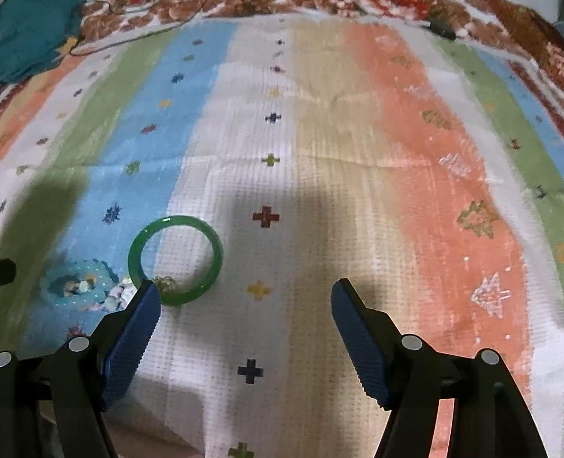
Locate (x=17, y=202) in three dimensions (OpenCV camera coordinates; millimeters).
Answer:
(-313, -28, 241)

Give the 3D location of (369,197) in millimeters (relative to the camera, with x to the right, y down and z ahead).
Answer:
(73, -25, 234)

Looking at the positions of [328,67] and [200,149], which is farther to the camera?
[328,67]

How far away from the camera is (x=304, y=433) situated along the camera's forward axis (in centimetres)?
14.6

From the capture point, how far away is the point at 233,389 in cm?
16.3

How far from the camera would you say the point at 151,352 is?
0.175m

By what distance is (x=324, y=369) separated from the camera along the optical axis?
0.169 m

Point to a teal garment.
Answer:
(28, 32)

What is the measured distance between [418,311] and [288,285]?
97 millimetres

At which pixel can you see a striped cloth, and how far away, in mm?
(346, 151), 262 mm

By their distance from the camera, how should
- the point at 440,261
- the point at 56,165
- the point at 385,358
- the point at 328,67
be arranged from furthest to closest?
1. the point at 328,67
2. the point at 56,165
3. the point at 440,261
4. the point at 385,358

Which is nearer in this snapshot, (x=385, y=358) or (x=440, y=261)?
(x=385, y=358)

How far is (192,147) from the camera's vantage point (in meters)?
0.272

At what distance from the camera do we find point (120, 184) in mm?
254

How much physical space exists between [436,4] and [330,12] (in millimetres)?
304

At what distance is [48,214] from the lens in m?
0.235

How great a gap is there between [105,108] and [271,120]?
24.0 centimetres

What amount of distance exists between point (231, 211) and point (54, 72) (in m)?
0.596

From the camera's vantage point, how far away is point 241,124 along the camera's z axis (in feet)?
0.937
